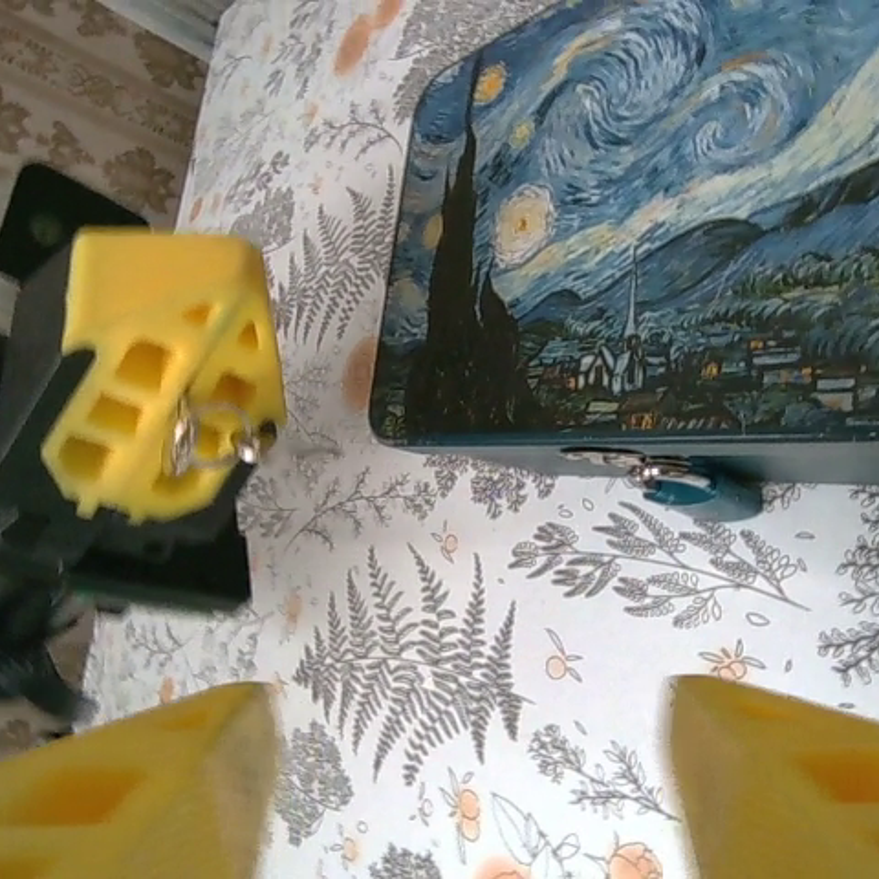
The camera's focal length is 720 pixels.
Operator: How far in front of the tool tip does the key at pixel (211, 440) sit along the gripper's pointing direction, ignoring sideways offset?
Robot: about 0.077m
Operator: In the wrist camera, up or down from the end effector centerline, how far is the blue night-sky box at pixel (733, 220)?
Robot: up by 0.050m
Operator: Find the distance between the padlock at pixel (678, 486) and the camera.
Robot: about 0.194m
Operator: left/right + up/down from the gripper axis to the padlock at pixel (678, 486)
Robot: right by 0.058m, down by 0.022m
